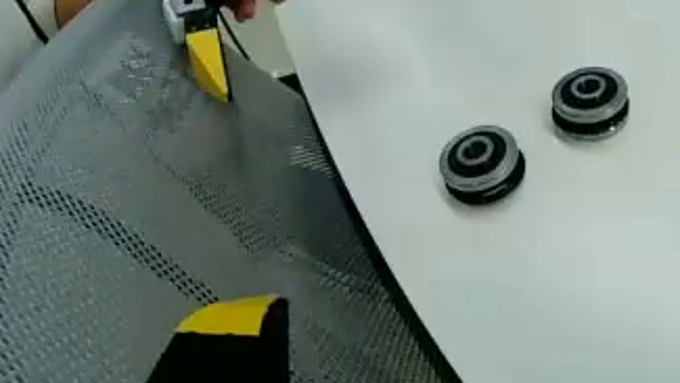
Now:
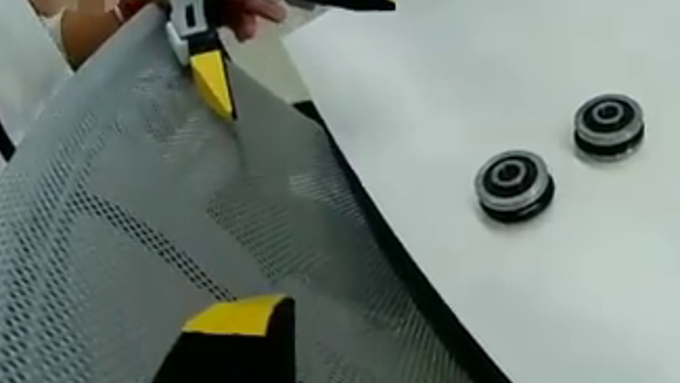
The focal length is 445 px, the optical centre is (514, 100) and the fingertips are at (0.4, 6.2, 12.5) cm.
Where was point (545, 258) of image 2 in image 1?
[513, 241]
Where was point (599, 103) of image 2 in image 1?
[579, 77]
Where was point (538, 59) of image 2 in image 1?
[525, 32]
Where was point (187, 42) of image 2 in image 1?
[183, 20]
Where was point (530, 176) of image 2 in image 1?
[498, 154]
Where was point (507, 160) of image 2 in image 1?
[474, 136]
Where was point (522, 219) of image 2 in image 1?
[489, 200]
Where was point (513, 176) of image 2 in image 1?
[480, 154]
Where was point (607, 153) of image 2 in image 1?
[588, 131]
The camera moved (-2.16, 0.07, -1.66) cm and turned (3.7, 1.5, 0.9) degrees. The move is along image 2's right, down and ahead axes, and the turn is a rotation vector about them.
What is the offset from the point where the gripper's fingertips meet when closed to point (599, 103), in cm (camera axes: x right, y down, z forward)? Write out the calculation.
Same point in image 1: (579, 77)
Lens distortion: small
Without the rotation = (579, 77) rotated by (-3.7, -1.5, -0.9) degrees = (567, 105)
Shift in x = 567 - 599 = -32 px
Pixels from centre = 567 - 514 = 53 px
Depth = (focal length * move right - pixels from centre * move ahead) / shift = (445 * (-2.16) - 53 * (-1.66)) / (-32) = (-961.2 - (-87.98)) / (-32) = -873.22 / (-32) = 27.3 cm
Right of the camera = (x - centre x) * depth / focal length = (599 - 514) * 27.3 / 445 = 5.2 cm
Down from the camera = (y - centre y) * depth / focal length = (103 - 100) * 27.3 / 445 = 0.2 cm
From the fingertips = (right, down, depth) - fingertips = (5.2, 0.2, 27.3) - (0.4, 6.2, 12.5) = (4.8, -6.0, 14.8) cm
Between the fingers? no
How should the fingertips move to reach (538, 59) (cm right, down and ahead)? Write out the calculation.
Same point in image 1: (525, 32)
Lens distortion: small
Without the rotation = (525, 32) rotated by (-3.7, -1.5, -0.9) degrees = (512, 61)
Shift in x = 512 - 538 = -26 px
Pixels from centre = 512 - 514 = -2 px
Depth = (focal length * move right - pixels from centre * move ahead) / shift = (445 * (-2.16) - (-2) * (-1.66)) / (-26) = (-961.2 - 3.32) / (-26) = -964.52 / (-26) = 37.1 cm
Right of the camera = (x - centre x) * depth / focal length = (538 - 514) * 37.1 / 445 = 2.0 cm
Down from the camera = (y - centre y) * depth / focal length = (59 - 100) * 37.1 / 445 = -3.4 cm
From the fingertips = (right, down, depth) - fingertips = (2.0, -3.4, 37.1) - (0.4, 6.2, 12.5) = (1.6, -9.6, 24.6) cm
Between the fingers? no
